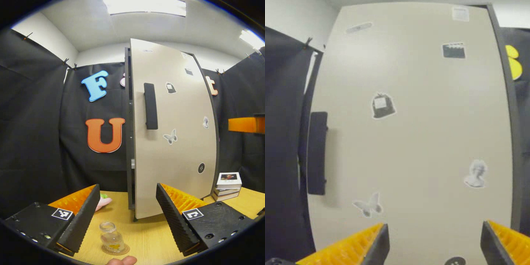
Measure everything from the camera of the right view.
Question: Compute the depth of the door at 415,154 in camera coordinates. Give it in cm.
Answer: ~31.6 cm

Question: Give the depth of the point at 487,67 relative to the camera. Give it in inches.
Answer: ~13.5 in

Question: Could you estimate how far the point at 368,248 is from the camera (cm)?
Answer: ~10.7 cm

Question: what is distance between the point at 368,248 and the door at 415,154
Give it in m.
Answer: ~0.219 m

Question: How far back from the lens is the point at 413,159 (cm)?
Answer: ~31.5 cm

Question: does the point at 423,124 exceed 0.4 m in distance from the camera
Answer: No

